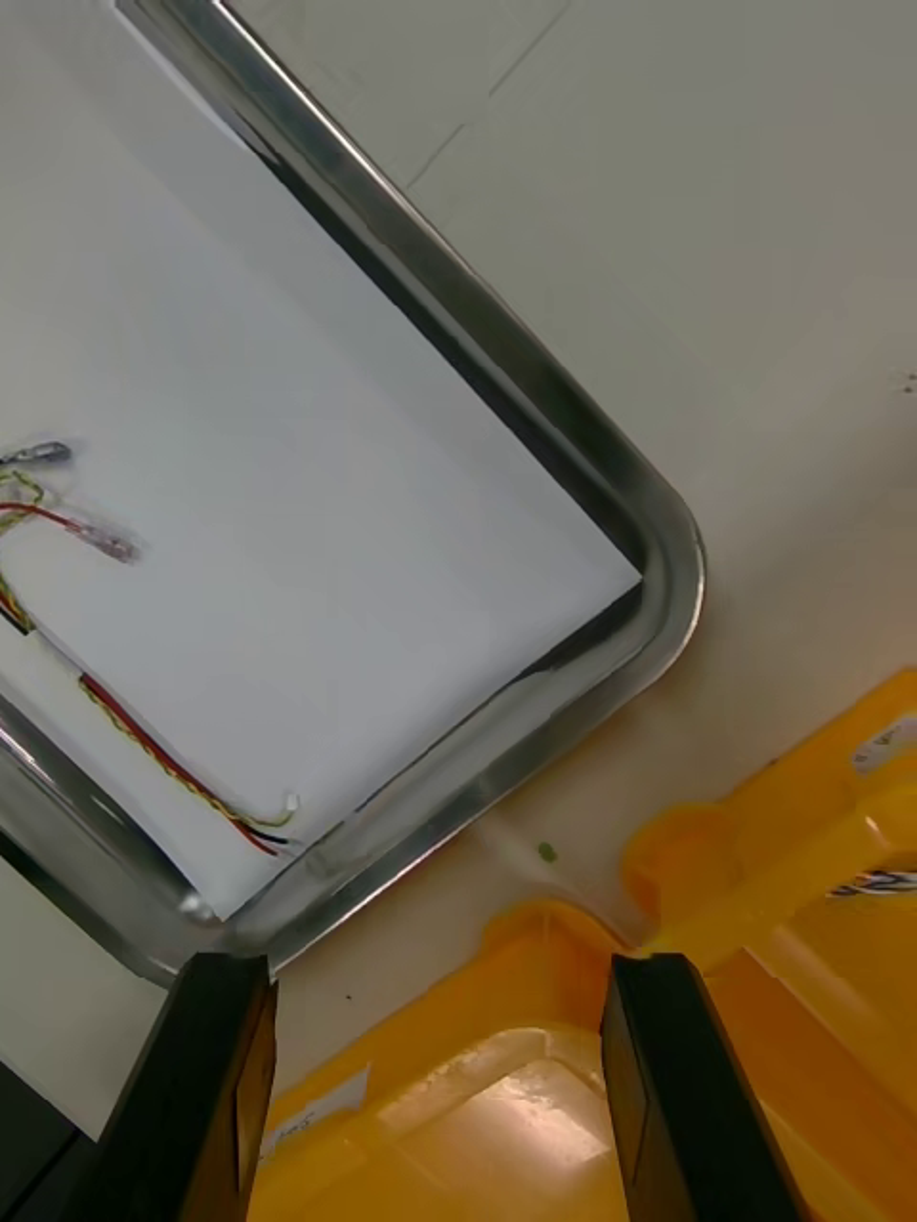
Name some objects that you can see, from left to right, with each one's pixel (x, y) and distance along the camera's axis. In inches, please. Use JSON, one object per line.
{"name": "metal tray", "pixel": [60, 827], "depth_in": 11.1}
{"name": "white paper sheet", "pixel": [348, 550], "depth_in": 9.8}
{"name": "yellow plastic bin", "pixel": [484, 1096], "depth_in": 12.3}
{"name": "yellow plastic bin", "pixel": [795, 905], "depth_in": 7.5}

